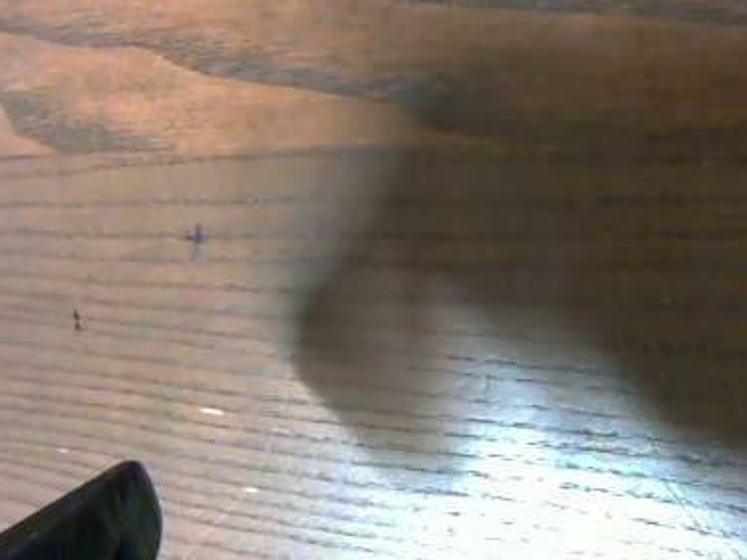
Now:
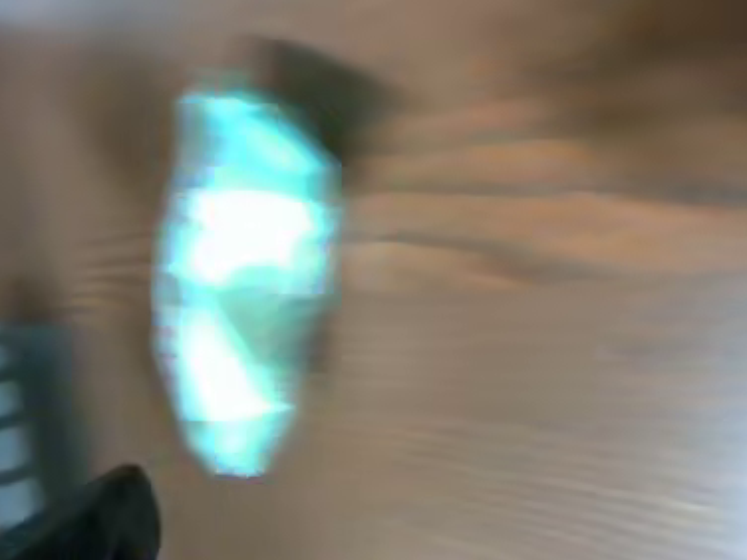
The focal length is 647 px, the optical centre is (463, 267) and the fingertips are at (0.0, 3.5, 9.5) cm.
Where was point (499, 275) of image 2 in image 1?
[25, 136]
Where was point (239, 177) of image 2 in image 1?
out of view
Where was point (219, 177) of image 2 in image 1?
out of view
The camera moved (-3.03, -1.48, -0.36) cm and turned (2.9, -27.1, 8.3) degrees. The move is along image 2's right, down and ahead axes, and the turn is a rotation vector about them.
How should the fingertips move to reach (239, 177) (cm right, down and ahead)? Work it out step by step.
In image 1: out of view, so can't triangulate
Depth by eye ≈ 18.7 cm
Right of the camera = (x - centre x) · depth / focal length = (239 - 463) · 18.7 / 647 = -6.5 cm
Down from the camera = (y - centre y) · depth / focal length = (177 - 267) · 18.7 / 647 = -2.6 cm
From the fingertips = (right, down, depth) - fingertips = (-6.5, -2.6, 18.7) - (0.0, 3.5, 9.5) = (-6.5, -6.1, 9.2) cm
Is that point where the fingertips would close? no
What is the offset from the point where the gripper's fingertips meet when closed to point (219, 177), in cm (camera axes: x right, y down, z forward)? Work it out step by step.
In image 1: out of view, so can't triangulate
Depth by eye ≈ 19.1 cm
Right of the camera = (x - centre x) · depth / focal length = (219 - 463) · 19.1 / 647 = -7.2 cm
Down from the camera = (y - centre y) · depth / focal length = (177 - 267) · 19.1 / 647 = -2.7 cm
From the fingertips = (right, down, depth) - fingertips = (-7.2, -2.7, 19.1) - (0.0, 3.5, 9.5) = (-7.2, -6.2, 9.6) cm
Is that point where the fingertips would close? no
